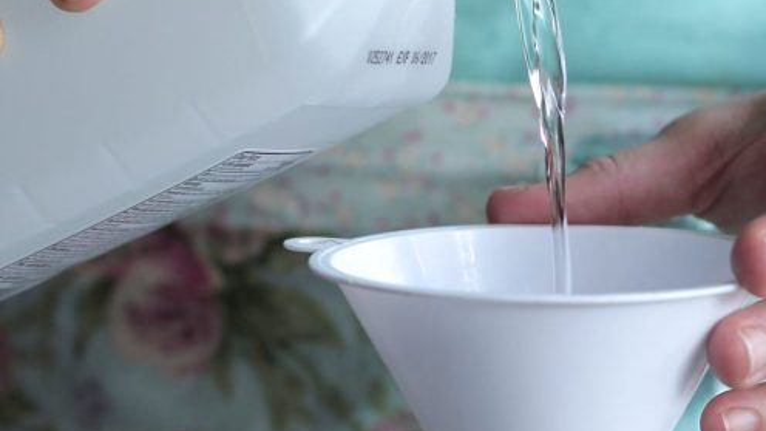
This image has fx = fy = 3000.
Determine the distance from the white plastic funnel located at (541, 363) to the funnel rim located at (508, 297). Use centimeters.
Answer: 2.1
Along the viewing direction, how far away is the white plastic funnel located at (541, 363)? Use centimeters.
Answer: 59.5
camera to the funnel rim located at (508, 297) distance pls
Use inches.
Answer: 22.8
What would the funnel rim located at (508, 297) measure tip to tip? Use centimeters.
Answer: 8.7
